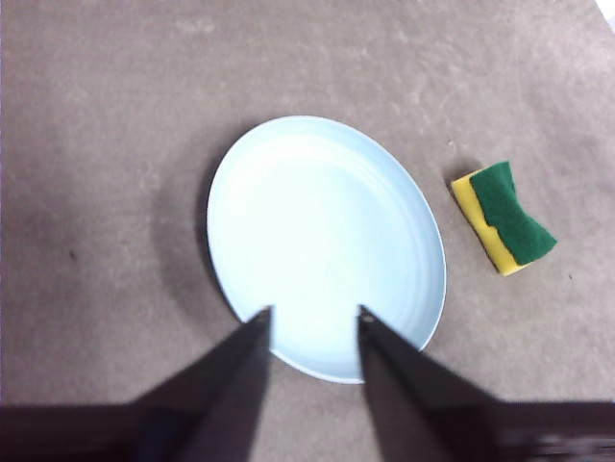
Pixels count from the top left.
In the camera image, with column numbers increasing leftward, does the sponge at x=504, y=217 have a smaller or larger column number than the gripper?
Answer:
Smaller.
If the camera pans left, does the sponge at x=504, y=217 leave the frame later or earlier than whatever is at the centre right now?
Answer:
Earlier.
